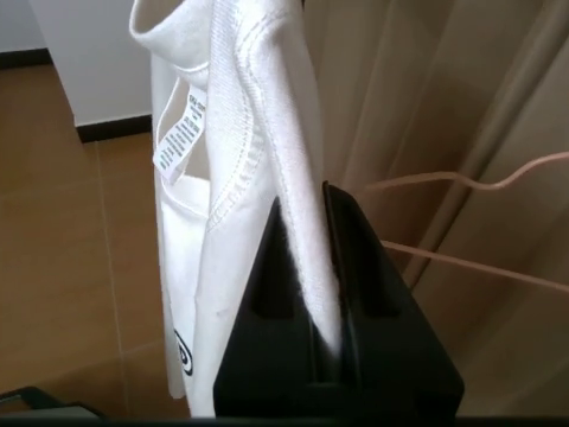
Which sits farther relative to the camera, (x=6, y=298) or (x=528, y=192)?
(x=6, y=298)

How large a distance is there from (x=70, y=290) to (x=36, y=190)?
54.0 cm

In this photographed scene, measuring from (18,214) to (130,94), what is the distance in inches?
26.14

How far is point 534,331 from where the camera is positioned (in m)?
0.707

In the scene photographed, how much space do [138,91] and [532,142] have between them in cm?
154.1

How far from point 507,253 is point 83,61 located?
159.7 cm

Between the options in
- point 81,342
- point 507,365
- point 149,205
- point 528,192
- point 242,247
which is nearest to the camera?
point 242,247

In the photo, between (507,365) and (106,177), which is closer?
(507,365)

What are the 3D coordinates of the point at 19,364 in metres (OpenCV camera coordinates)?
(-0.774, 0.442, 1.101)

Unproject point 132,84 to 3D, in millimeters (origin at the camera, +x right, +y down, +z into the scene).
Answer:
(-650, -551, 1630)

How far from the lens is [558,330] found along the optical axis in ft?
2.201

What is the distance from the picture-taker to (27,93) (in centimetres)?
198.6

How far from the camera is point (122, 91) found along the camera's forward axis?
1.638 metres

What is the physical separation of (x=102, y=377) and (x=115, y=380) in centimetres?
3.9

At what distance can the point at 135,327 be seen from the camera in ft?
3.896

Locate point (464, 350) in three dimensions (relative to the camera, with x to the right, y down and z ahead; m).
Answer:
(0.422, 0.321, 0.886)

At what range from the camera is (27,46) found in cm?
191.2

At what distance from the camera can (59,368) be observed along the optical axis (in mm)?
1105

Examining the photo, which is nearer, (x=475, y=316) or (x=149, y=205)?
(x=475, y=316)

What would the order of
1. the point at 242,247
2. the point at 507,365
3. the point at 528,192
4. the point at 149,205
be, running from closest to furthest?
the point at 242,247
the point at 528,192
the point at 507,365
the point at 149,205

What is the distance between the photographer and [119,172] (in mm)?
1634

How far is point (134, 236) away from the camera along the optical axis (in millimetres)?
1416

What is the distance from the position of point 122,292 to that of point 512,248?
1.130 metres
